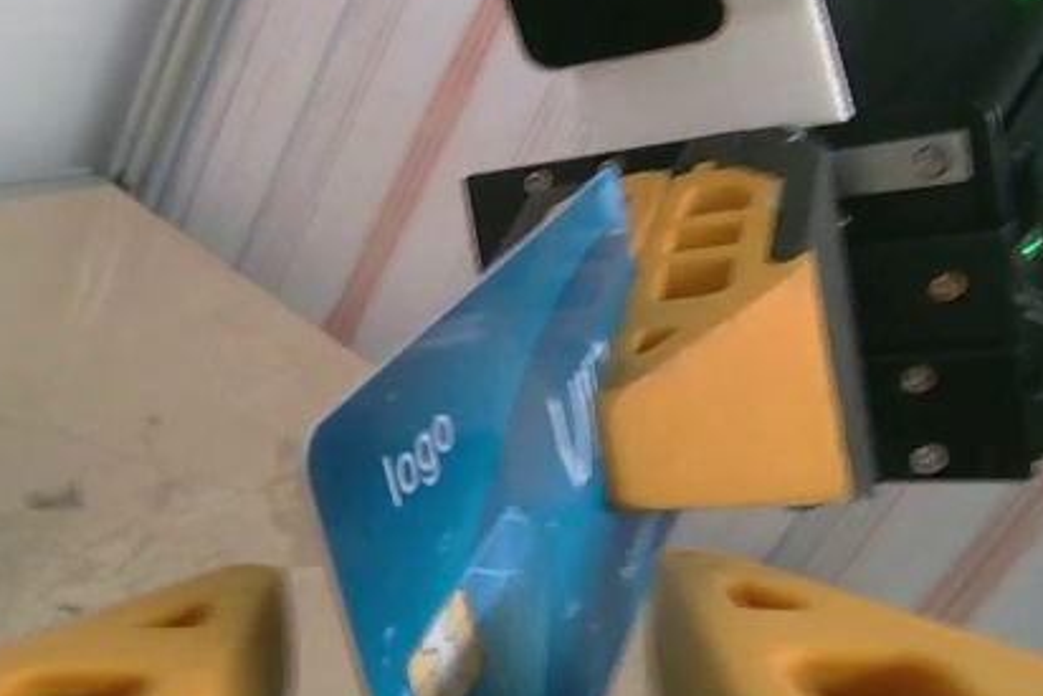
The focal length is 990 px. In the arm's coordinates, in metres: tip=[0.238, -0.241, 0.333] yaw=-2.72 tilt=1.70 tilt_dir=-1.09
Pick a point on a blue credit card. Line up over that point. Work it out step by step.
Blue credit card: at (487, 575)
Spot straight below the gripper: (461, 596)
Offset right in the image ≈ 0.002 m
Offset up in the image ≈ 0.004 m
Image right, in the arm's axes = (cos(yaw), sin(yaw)) = (cos(-2.72), sin(-2.72)) = (-0.912, -0.409)
Image up, in the arm's axes = (-sin(yaw), cos(yaw)) = (0.409, -0.912)
Move = offset right × image right + offset up × image up = 0.002 × (-0.912, -0.409) + 0.004 × (0.409, -0.912) = (0.000, -0.004) m
New position = tip + move = (0.238, -0.241) + (0.000, -0.004) = (0.238, -0.245) m
Distance to move = √(0.000² + (-0.004)²) = 0.004 m
Lined up before the move (within 0.02 m)? 0.004 < 0.02, so yes
